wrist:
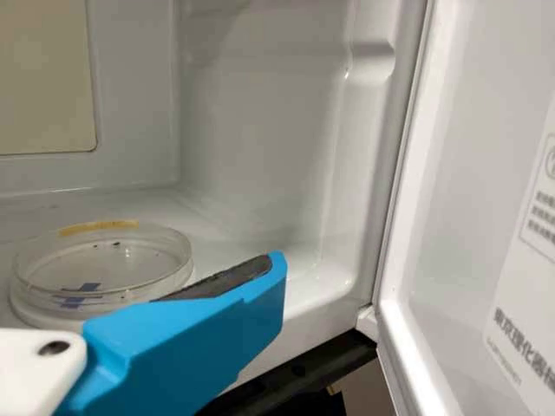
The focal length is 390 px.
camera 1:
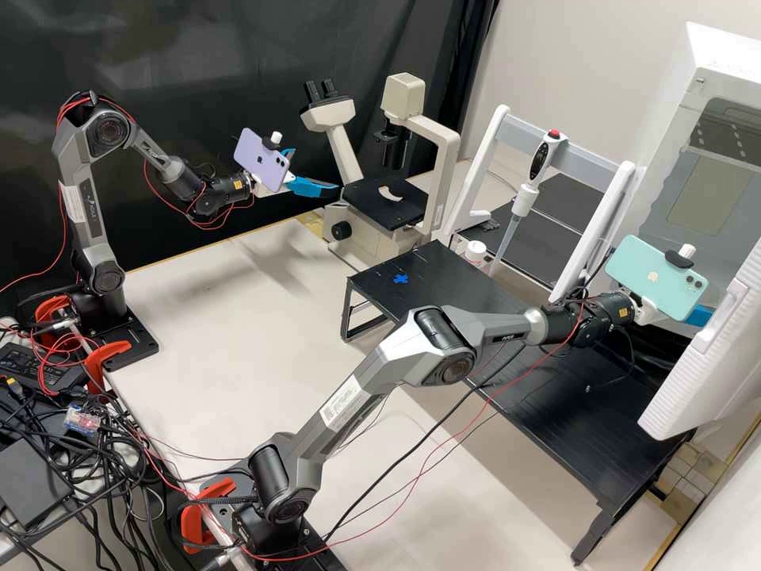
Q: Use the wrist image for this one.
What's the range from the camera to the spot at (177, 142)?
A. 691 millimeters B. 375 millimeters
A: B
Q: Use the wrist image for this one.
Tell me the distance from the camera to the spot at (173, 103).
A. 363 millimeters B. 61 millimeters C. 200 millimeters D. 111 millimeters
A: A
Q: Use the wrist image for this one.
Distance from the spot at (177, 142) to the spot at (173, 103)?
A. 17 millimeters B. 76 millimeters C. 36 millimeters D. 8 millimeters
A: C
